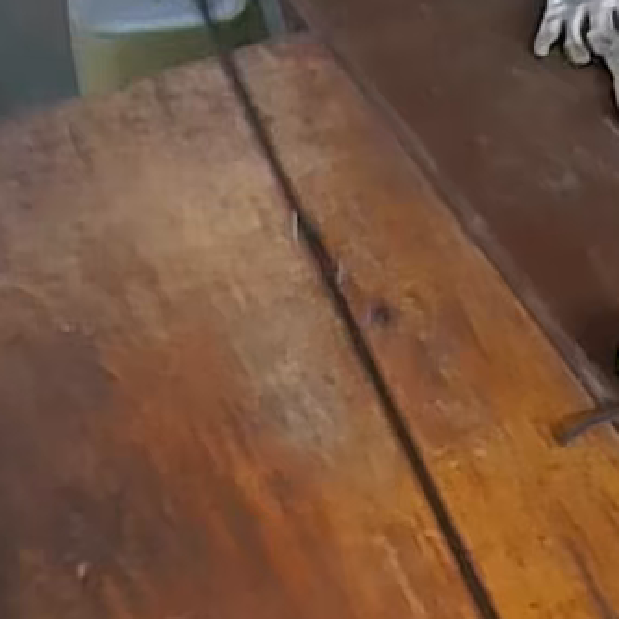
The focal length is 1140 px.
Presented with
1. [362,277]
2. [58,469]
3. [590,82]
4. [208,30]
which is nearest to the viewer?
[58,469]

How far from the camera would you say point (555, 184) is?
110.5 cm

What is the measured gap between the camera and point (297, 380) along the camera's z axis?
0.946 m

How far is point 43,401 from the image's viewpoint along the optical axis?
960 mm

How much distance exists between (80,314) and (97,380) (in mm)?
84

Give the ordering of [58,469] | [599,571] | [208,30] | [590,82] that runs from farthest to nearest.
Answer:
[208,30]
[590,82]
[58,469]
[599,571]

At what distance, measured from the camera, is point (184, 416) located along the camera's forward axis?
929 millimetres

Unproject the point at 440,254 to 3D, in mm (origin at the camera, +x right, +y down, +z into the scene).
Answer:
(120, -50, 1054)

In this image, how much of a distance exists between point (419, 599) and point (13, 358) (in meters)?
0.421

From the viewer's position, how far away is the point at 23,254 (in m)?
1.094

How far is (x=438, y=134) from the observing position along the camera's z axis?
1186mm

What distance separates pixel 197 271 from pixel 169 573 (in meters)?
0.321

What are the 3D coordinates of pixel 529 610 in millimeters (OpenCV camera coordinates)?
(153, 210, 777)

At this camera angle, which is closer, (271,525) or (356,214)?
(271,525)

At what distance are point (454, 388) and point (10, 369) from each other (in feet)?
1.235

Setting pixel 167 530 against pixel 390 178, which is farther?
pixel 390 178

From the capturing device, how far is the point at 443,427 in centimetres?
90.6

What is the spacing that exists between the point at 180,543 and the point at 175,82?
1.977ft

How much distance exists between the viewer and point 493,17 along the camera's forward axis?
1330 millimetres

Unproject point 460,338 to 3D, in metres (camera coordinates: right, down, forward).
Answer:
(0.129, 0.024, 0.975)

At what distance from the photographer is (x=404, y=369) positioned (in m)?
0.949

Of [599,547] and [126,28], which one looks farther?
[126,28]

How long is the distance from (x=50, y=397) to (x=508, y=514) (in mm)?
391
